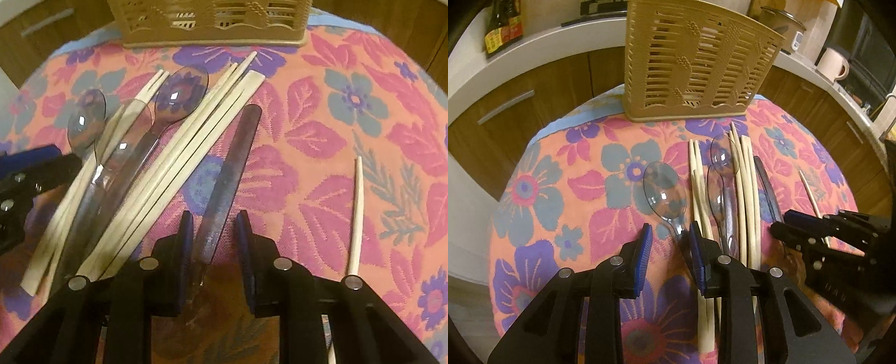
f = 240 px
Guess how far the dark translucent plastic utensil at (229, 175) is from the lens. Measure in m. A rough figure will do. 0.14 meters
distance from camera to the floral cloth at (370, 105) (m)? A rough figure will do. 0.16 meters
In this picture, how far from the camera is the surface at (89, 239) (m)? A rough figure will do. 0.13 meters
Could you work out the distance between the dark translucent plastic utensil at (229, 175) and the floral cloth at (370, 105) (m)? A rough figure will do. 0.13 meters
